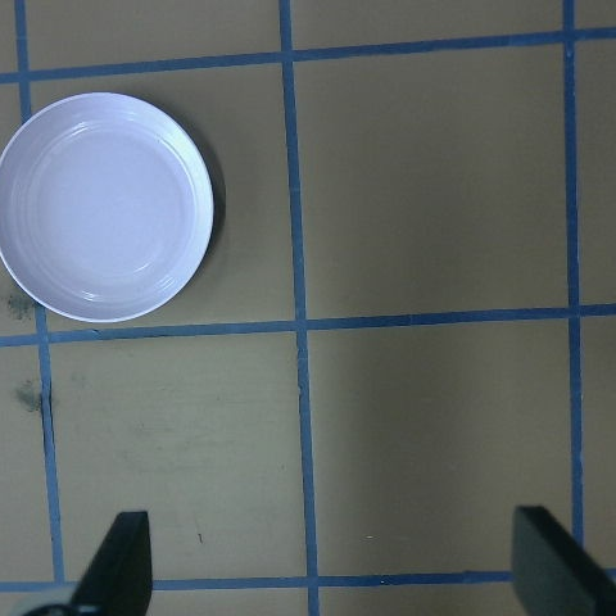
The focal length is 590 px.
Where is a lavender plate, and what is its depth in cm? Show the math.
Location: (102, 205)
Edge pixels: (101, 93), (101, 322)
Apparent size = 322 - 93 = 229 px
Real size ≈ 19.9 cm
Depth = focal length × real size / apparent size = 590 × 19.9 / 229 = 51.3 cm
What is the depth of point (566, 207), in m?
0.518
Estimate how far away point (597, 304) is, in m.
0.521
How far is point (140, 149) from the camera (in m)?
0.533
